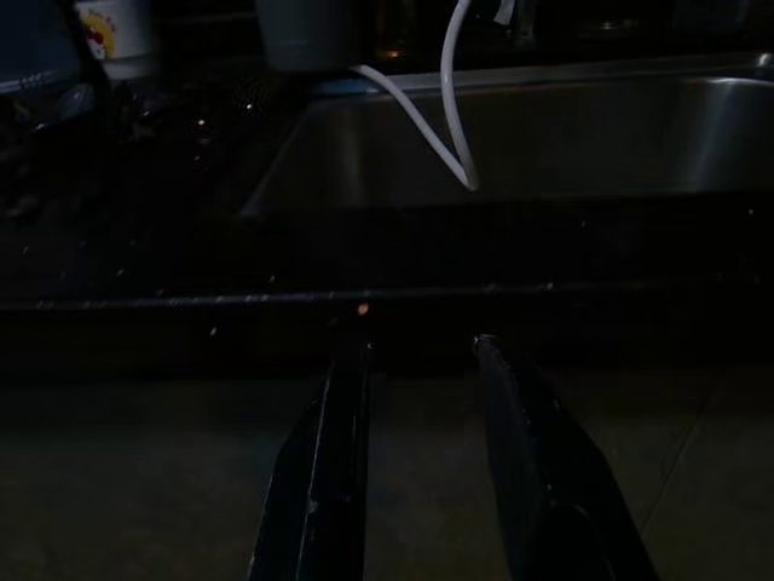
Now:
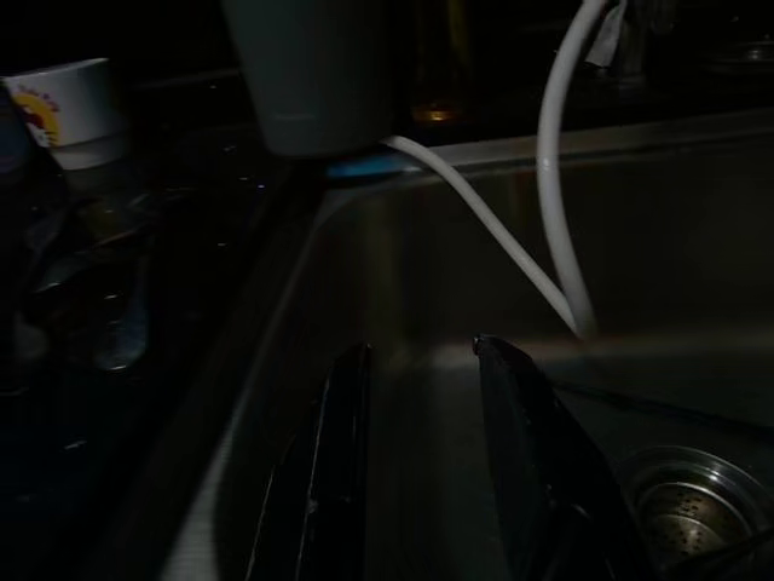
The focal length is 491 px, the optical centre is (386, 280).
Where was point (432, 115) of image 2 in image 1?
[388, 53]
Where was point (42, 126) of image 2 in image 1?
[102, 42]
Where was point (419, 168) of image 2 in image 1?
[377, 90]
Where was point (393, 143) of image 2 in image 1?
[359, 69]
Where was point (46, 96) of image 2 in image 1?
[108, 19]
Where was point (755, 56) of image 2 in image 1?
[607, 26]
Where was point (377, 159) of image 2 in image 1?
[348, 81]
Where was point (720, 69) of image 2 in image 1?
[584, 34]
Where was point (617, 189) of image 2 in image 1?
[511, 111]
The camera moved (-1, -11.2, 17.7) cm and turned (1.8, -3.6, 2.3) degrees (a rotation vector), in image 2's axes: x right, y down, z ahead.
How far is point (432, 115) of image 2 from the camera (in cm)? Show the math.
Same point in image 1: (388, 53)
Lens distortion: small
Without the rotation = (388, 53) rotated by (-1.8, 3.6, -2.3) degrees = (410, 71)
Parallax in y = 71 − 115 = -44 px
Pixels from centre = 71 − 280 = -209 px
Depth = (focal length × move down − pixels from centre × move ahead) ÷ parallax = (491 × (-11.2) − (-209) × 17.7) ÷ (-44) = (-5499.2 − (-3699.3)) ÷ (-44) = -1799.9 ÷ (-44) = 40.9 cm
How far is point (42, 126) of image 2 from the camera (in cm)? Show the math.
Same point in image 1: (102, 42)
Lens distortion: small
Without the rotation = (102, 42) rotated by (-1.8, 3.6, -2.3) degrees = (137, 79)
Parallax in x = 137 − 42 = 95 px
Pixels from centre = 137 − 386 = -249 px
Depth = (focal length × move right − pixels from centre × move ahead) ÷ parallax = (491 × (-1) − (-249) × 17.7) ÷ 95 = (-491 − (-4407.3)) ÷ 95 = 3916.3 ÷ 95 = 41.2 cm
